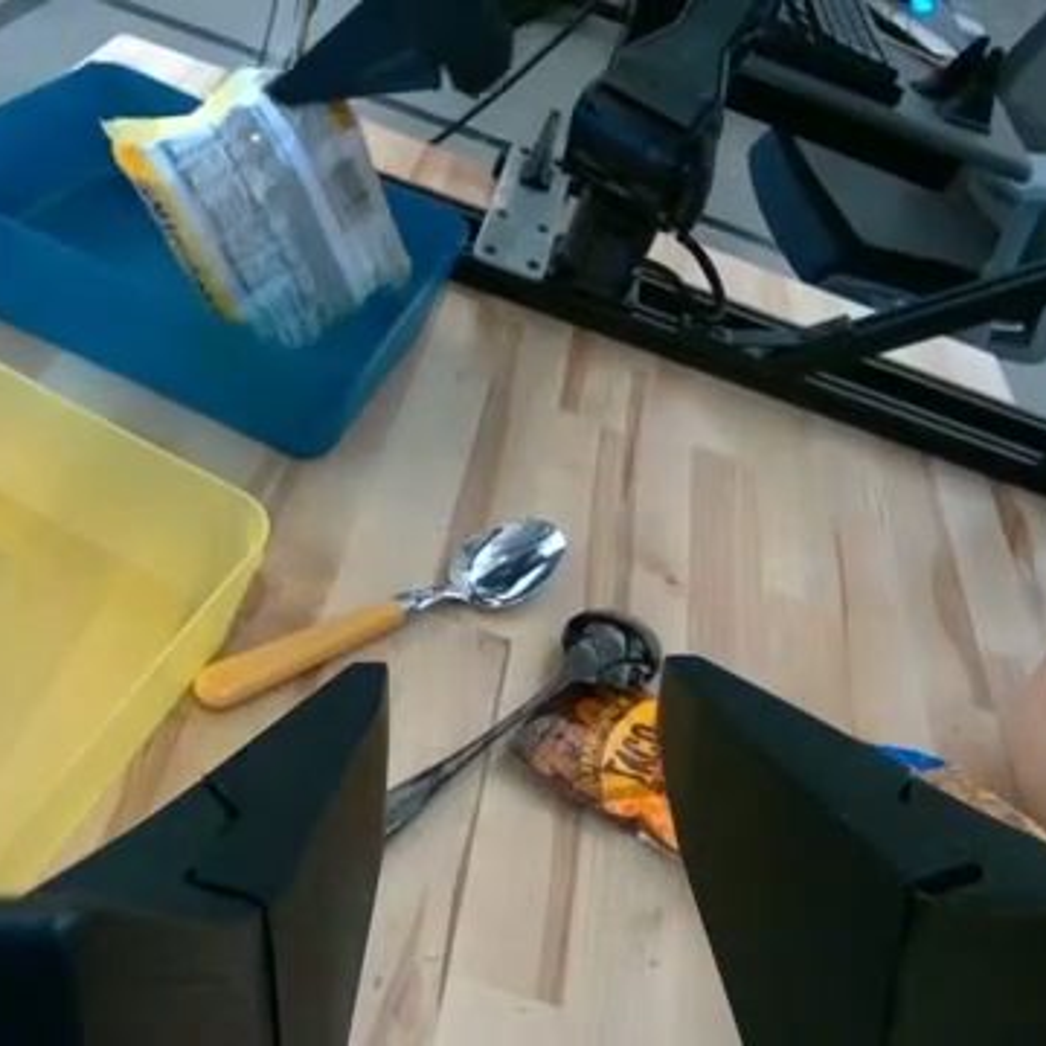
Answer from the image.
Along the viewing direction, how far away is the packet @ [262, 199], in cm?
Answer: ~43 centimeters
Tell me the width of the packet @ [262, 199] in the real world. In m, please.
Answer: ~0.11 meters
